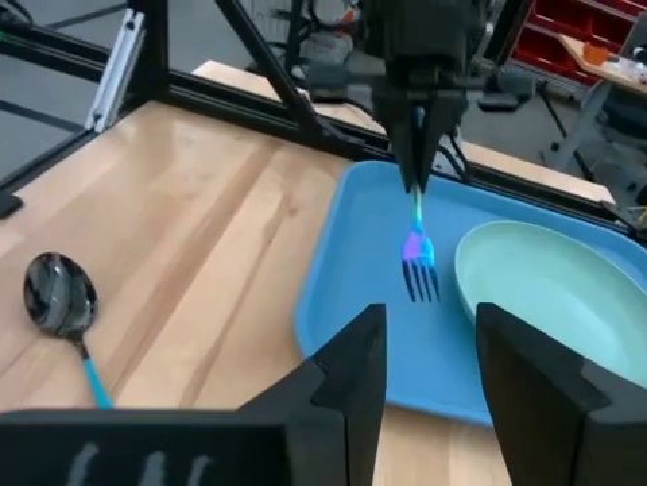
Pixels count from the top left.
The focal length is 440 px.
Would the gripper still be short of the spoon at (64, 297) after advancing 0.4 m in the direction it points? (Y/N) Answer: N
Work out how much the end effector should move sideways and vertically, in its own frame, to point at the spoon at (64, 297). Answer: left: 0.227 m, down: 0.080 m
